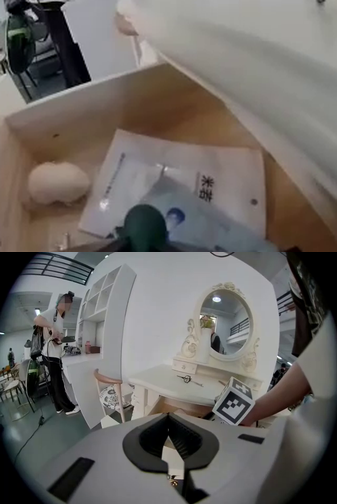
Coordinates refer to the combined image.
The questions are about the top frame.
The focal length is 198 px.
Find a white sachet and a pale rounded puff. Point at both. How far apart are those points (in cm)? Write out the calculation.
White sachet: at (181, 168), depth ≈ 17.9 cm
Pale rounded puff: at (57, 181), depth ≈ 16.9 cm
Offset across the image ≈ 11.2 cm
Depth offset = 17.9 - 16.9 = 1.0 cm
Distance = sqrt(offset across the image^2 + depth offset^2) = sqrt(11.2^2 + 1.0^2) = 11.2 cm
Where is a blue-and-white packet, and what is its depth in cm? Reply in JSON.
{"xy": [217, 228], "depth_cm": 13.6}
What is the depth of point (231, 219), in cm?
14.0
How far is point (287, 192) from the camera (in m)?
0.15
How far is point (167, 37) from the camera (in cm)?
9.7
